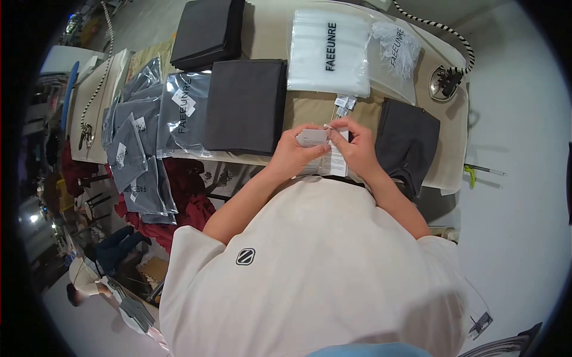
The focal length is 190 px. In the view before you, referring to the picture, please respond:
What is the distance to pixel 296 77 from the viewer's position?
57.2 centimetres

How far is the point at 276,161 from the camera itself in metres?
0.35

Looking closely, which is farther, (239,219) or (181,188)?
(181,188)

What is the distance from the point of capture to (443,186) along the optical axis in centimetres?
70.1

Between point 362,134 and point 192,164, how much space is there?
2.915 feet

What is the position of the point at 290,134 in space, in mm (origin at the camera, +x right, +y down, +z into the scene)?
(-18, -93, 340)

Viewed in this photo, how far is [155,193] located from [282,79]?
2.347 feet

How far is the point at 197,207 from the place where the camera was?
782mm

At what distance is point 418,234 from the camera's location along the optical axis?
35.2 cm

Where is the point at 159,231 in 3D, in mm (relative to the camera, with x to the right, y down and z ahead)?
(-725, 250, 721)

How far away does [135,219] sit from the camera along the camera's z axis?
80.3cm

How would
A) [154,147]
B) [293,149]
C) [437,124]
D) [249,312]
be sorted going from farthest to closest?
[154,147] > [437,124] > [293,149] > [249,312]

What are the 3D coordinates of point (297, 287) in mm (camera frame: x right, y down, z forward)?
(-3, 116, 183)

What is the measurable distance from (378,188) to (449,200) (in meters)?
0.97

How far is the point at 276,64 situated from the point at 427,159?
63.1 cm

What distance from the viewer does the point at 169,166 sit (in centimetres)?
68.8

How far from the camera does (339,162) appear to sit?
371mm

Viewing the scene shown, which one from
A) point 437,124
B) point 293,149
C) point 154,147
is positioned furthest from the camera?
point 154,147

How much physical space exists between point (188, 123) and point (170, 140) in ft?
0.34

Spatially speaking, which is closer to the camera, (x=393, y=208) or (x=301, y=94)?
(x=393, y=208)

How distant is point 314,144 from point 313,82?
1.143 feet

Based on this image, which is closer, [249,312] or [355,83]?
[249,312]

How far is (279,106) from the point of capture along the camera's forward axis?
58.4 centimetres
